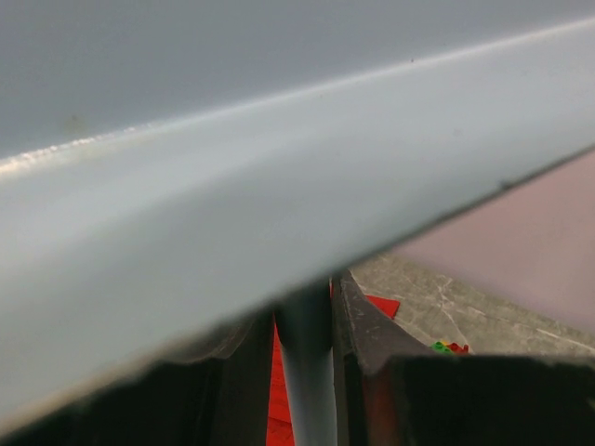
Need depth of point <418, 246> from the camera. No need to be exact.
~0.84 metres

Need depth of point <588, 295> from the camera. No need to be exact.
~0.61 metres

Need depth of point <580, 209> from the camera. No need to be exact.
~0.57 metres

Need depth of point <381, 283> from the camera. No need to be exact.
~0.77 metres

Need depth of point <459, 244> from the camera. No need to be exact.
~0.76 metres

Need depth of point <384, 336> from the camera. No need to be exact.
~0.08 metres

Would you say point <544, 249> lies more than 0.39 metres from where the camera is?
Yes

